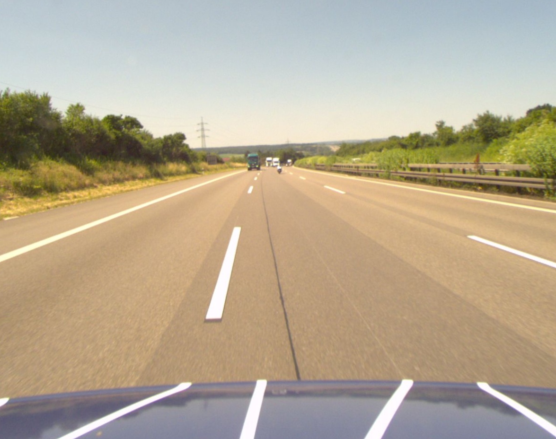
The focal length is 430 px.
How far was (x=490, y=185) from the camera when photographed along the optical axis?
53.8 feet

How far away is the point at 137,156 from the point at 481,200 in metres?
41.3

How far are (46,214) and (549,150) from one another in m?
17.0

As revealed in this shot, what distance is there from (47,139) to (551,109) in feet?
178

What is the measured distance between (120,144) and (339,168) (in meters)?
23.7

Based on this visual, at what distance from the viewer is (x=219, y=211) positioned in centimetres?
1483

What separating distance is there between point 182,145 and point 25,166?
157 ft

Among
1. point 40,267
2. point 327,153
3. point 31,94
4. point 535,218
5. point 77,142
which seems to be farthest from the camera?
point 327,153

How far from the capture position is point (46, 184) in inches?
905

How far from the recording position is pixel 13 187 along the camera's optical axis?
20.1 meters

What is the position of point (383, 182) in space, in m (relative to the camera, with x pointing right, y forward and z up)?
(6.72, 27.78, 2.50)

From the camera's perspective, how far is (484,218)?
38.2 ft

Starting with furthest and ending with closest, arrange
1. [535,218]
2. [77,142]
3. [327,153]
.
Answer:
[327,153] > [77,142] > [535,218]

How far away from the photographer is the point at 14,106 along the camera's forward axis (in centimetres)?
2731

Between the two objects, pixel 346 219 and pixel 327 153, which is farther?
pixel 327 153

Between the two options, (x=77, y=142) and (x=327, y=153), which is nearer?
(x=77, y=142)

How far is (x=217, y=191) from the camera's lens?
968 inches

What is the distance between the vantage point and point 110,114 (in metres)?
42.3

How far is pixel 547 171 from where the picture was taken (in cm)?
1319

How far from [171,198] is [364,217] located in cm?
1180

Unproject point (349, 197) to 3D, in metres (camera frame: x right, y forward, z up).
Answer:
(3.06, 18.87, 1.06)

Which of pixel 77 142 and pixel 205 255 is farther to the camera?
pixel 77 142

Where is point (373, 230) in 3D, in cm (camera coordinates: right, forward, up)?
(217, 1009, -19)
